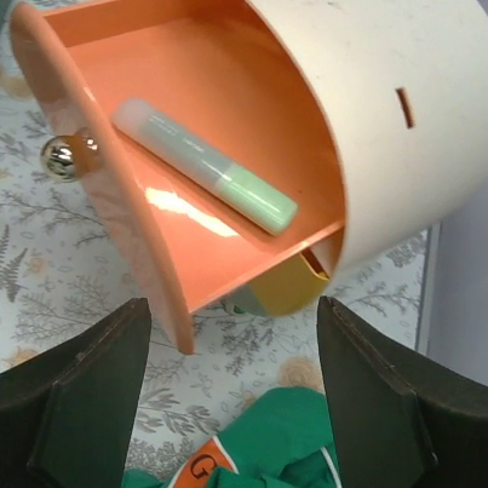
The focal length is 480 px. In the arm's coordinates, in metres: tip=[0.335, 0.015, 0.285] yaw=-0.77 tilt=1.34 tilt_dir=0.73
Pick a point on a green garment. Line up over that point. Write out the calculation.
Green garment: pixel (286, 487)
Spot straight below the gripper: (145, 415)
Offset right in the image: about 0.090 m
Offset up in the image: about -0.052 m
Image right, in the arm's axes = (cos(yaw), sin(yaw)) = (cos(-0.77), sin(-0.77)) = (0.718, -0.696)
Image up, in the arm's axes = (-sin(yaw), cos(yaw)) = (0.696, 0.718)
Move = offset right * image right + offset up * image up = 0.090 * (0.718, -0.696) + (-0.052) * (0.696, 0.718) = (0.028, -0.100) m
New position = tip + move = (0.335, 0.015) + (0.028, -0.100) = (0.363, -0.085) m
Distance to move = sqrt(0.028^2 + (-0.100)^2) = 0.104 m
Lined up to begin with (within 0.02 m)? 0.104 >= 0.02, so no
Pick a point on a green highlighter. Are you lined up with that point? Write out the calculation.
Green highlighter: pixel (154, 130)
Spot straight below the gripper: (145, 415)
Offset right in the image: about -0.025 m
Offset up in the image: about 0.128 m
Image right, in the arm's axes = (cos(yaw), sin(yaw)) = (cos(-0.77), sin(-0.77)) = (0.718, -0.696)
Image up, in the arm's axes = (-sin(yaw), cos(yaw)) = (0.696, 0.718)
Move = offset right * image right + offset up * image up = -0.025 * (0.718, -0.696) + 0.128 * (0.696, 0.718) = (0.071, 0.109) m
New position = tip + move = (0.335, 0.015) + (0.071, 0.109) = (0.406, 0.124) m
Distance to move = sqrt(0.071^2 + 0.109^2) = 0.130 m
Lined up (within 0.02 m)? 0.130 >= 0.02, so no
